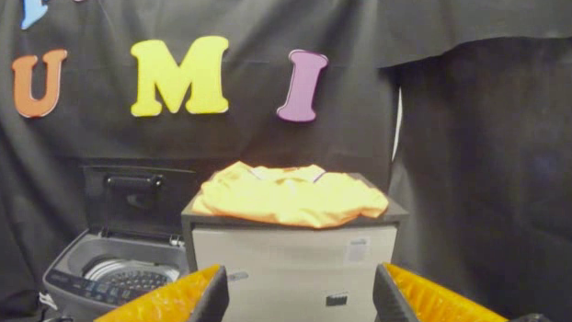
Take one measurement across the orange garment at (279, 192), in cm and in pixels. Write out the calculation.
Real span ≈ 31.9 cm
Edges: (202, 184), (387, 204)
Span in the image = √((387 − 202)² + (204 − 184)²) = 186 px
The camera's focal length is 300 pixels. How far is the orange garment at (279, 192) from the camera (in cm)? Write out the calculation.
Depth = focal length × real span / span in the image = 300 × 31.9 / 186 = 51.5 cm
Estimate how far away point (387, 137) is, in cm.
102.7
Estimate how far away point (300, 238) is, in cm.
45.7
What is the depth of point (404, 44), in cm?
83.5
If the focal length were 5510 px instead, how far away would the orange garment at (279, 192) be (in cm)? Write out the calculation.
Depth = focal length × real span / span in the image = 5510 × 31.9 / 186 = 945.0 cm
